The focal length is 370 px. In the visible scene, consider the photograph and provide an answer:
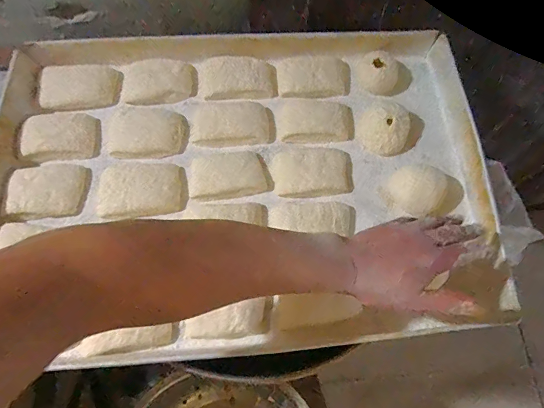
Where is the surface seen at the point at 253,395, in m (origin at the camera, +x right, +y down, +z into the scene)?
(-0.037, 0.390, 0.762)

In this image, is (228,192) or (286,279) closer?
(286,279)

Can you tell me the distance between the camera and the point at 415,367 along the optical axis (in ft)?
3.901

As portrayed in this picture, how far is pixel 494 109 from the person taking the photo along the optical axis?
856 mm

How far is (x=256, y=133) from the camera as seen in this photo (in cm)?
53.1

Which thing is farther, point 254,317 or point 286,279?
point 254,317

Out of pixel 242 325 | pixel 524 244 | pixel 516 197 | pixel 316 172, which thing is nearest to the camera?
pixel 242 325

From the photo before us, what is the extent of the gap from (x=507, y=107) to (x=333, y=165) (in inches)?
23.56

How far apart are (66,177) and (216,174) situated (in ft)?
0.634

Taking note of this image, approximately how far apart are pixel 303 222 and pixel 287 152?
0.343ft

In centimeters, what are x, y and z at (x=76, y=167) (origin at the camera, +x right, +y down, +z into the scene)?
(-25.8, -4.8, 50.7)

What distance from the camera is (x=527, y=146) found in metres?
0.845

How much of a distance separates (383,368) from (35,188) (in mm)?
1114

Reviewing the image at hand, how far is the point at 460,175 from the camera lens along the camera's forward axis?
0.499 meters

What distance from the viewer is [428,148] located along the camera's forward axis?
1.700ft

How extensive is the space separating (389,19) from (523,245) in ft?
1.793

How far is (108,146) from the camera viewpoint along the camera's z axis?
0.519 m

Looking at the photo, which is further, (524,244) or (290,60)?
(524,244)

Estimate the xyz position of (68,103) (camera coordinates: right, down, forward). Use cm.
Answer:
(-28.8, -14.2, 54.3)

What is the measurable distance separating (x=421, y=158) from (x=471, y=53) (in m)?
0.467

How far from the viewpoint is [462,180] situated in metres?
0.498

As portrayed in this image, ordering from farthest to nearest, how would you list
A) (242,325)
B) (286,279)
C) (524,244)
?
(524,244) → (242,325) → (286,279)

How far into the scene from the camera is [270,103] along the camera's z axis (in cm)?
54.6
